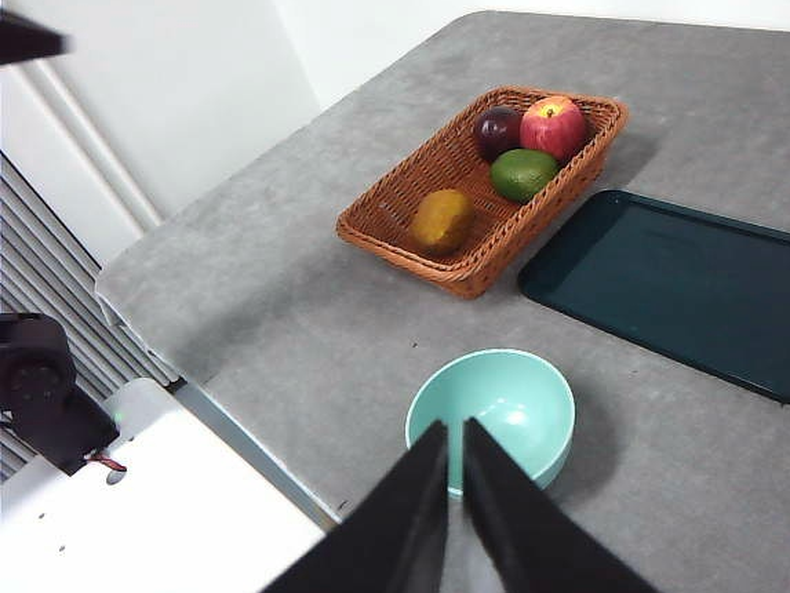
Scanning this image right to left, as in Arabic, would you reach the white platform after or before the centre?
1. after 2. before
1.
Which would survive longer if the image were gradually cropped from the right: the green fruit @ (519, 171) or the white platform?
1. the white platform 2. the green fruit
1.
